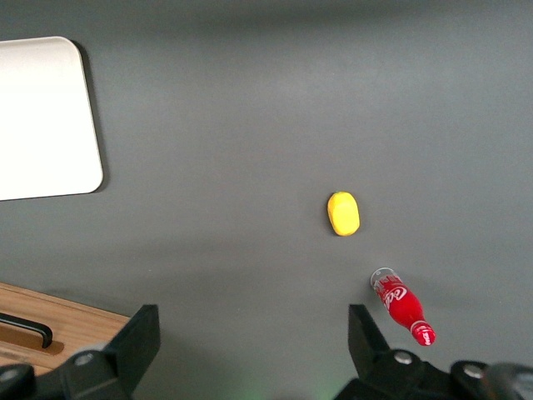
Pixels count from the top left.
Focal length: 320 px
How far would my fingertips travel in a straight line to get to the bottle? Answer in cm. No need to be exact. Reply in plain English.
Measured from the fingertips, the bottle is 42cm away.

